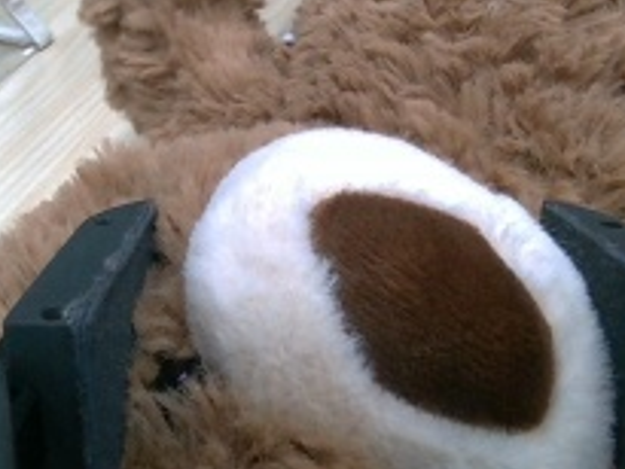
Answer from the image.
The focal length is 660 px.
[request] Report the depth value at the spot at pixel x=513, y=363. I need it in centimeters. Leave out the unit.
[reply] 7.9
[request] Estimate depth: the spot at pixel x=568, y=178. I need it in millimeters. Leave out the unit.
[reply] 116
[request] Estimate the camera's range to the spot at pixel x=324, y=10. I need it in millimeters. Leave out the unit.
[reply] 156
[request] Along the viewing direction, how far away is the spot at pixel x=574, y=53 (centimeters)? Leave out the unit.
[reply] 12.3
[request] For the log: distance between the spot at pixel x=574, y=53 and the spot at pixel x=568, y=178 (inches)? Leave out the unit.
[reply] 1.0
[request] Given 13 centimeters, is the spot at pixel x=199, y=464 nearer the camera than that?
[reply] yes
